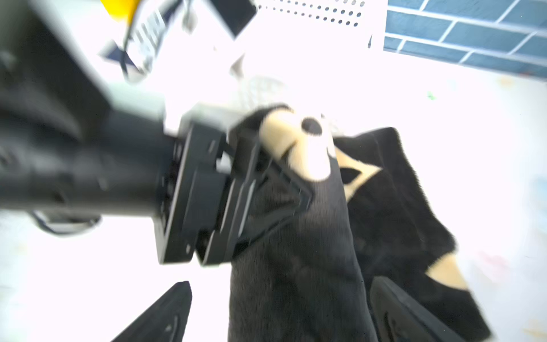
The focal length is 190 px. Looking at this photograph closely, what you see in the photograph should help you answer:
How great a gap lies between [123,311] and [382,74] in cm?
51.0

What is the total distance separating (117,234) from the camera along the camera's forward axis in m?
0.239

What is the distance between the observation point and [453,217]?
257mm

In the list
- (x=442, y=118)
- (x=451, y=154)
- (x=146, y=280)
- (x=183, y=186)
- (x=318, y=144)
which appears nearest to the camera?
(x=183, y=186)

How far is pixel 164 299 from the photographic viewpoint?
0.081 meters

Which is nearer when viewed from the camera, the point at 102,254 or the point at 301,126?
the point at 301,126

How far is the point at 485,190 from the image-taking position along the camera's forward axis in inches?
10.74

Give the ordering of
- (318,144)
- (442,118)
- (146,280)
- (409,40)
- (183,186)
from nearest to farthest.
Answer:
1. (183,186)
2. (318,144)
3. (146,280)
4. (442,118)
5. (409,40)

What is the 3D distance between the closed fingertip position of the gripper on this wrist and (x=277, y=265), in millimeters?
53

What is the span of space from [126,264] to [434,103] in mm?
515

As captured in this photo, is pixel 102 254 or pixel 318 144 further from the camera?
pixel 102 254

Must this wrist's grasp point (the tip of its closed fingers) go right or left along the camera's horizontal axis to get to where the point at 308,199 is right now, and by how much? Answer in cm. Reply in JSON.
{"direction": "right", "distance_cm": 2.5}

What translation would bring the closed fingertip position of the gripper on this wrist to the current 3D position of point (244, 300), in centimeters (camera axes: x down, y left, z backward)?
(3.7, 2.3, -4.9)

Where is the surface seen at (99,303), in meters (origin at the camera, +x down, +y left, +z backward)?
(0.131, 0.194, -0.211)

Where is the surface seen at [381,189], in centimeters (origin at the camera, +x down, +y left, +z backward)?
(1.6, -13.6, -24.3)

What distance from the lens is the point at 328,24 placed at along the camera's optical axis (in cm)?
37.8

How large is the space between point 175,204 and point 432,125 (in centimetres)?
39.3

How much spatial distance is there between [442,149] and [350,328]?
11.92 inches

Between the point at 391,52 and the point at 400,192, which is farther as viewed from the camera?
the point at 391,52

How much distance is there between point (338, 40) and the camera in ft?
1.286

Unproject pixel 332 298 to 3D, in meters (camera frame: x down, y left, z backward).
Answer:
(0.079, -0.040, -0.133)

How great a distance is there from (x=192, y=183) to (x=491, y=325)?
0.337 metres

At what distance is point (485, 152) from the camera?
11.71 inches

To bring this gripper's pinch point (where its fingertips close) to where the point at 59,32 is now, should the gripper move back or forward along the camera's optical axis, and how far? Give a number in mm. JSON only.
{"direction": "back", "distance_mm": 32}

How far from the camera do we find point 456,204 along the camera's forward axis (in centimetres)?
26.4

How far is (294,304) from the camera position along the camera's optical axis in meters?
0.133

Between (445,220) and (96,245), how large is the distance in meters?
0.446
